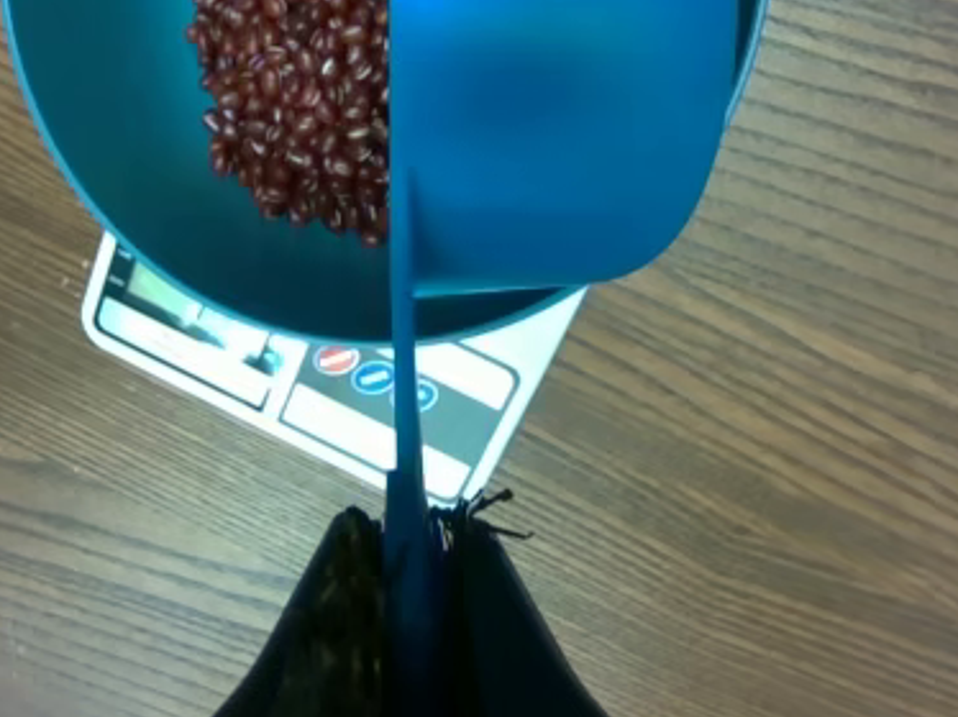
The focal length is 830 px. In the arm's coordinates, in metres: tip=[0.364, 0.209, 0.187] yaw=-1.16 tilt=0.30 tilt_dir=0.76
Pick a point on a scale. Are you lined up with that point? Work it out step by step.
Scale: at (298, 387)
Going straight down, the gripper lands at: (434, 559)
Gap right in the image ≈ -0.066 m
Gap up in the image ≈ -0.037 m, after correcting for the viewing angle (in raw pixels, the point is above the landing spot)
Image right, in the arm's axes = (cos(yaw), sin(yaw)) = (cos(-1.16), sin(-1.16)) = (0.399, -0.917)
Image up, in the arm's axes = (-sin(yaw), cos(yaw)) = (0.917, 0.399)
Move = gap right * image right + gap up * image up = -0.066 * (0.399, -0.917) + (-0.037) * (0.917, 0.399) = (-0.060, 0.046) m
Goal = tip + move = (0.364, 0.209) + (-0.060, 0.046) = (0.304, 0.255) m
Distance to move = sqrt((-0.060)^2 + 0.046^2) = 0.076 m
Lined up (within 0.02 m)? 0.076 >= 0.02, so no
